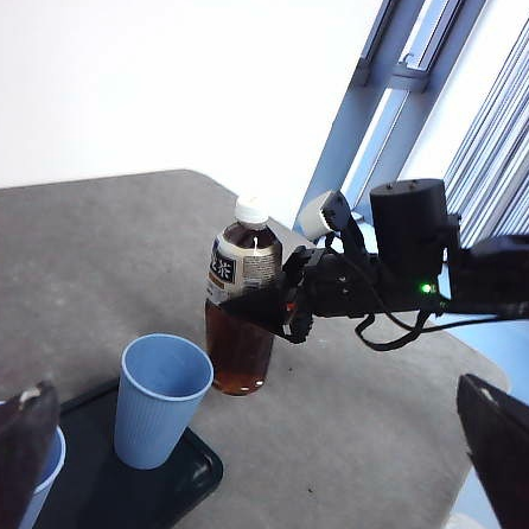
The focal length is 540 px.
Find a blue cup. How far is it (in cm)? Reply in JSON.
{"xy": [167, 370], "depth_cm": 52.9}
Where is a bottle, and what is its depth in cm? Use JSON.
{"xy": [246, 256], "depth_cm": 52.0}
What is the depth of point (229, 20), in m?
1.070
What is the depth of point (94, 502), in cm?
47.4
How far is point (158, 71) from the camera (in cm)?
99.9
